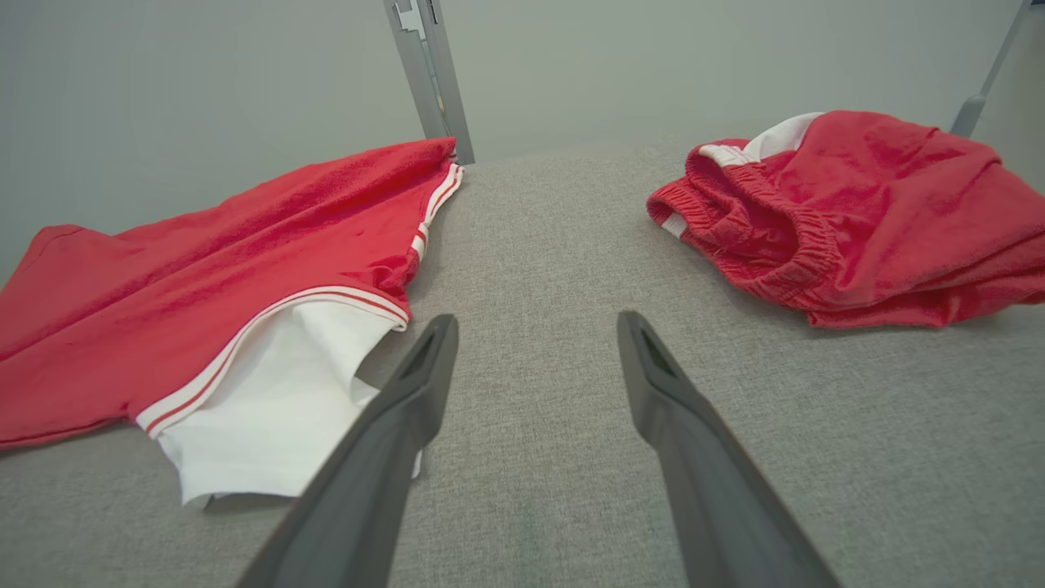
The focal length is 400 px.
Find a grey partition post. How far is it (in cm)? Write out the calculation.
Position in the image: (429, 31)
Edges: (410, 86), (454, 73)
Apparent size = sqrt((454 - 410)**2 + (86 - 73)**2) = 46 px
True size ~ 7.5 cm
Depth = focal length * true size / apparent size = 400 * 7.5 / 46 = 65.2 cm
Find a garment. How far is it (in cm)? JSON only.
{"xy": [858, 215], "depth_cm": 21.2}
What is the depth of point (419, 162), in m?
0.37
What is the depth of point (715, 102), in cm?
69.9
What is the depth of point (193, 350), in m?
0.24
